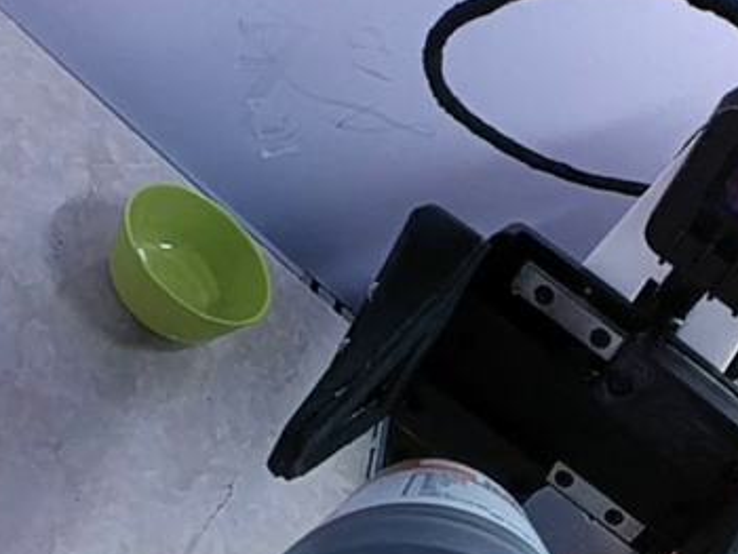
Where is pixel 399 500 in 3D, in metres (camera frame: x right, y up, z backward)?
(0.004, -0.031, -0.102)

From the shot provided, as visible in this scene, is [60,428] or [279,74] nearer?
[60,428]

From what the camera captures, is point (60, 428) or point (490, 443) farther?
point (60, 428)

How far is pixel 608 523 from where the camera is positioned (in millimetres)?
199

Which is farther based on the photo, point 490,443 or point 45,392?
point 45,392

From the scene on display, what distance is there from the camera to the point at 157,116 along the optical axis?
66.8 cm

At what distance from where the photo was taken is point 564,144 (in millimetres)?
636

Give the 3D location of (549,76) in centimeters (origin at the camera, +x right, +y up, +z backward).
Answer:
(15.3, 17.2, -61.0)

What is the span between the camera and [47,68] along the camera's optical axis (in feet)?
1.791

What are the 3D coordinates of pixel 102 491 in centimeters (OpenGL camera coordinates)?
(-13.8, -10.9, -35.6)

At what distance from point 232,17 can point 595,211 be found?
0.368 meters

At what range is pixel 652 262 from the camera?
0.194 m

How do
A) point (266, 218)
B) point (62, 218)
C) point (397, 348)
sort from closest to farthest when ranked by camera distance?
point (397, 348)
point (62, 218)
point (266, 218)

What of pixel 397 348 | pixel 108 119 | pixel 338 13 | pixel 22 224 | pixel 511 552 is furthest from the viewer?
pixel 338 13

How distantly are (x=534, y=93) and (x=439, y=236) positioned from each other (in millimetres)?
471

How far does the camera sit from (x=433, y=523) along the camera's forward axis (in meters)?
0.086

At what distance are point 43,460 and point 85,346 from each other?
3.40 inches

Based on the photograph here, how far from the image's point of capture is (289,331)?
0.572 m

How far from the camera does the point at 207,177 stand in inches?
27.17

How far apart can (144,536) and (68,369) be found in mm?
102

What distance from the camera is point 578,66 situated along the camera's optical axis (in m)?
0.601

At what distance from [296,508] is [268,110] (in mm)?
358

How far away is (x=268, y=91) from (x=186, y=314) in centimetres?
28.9
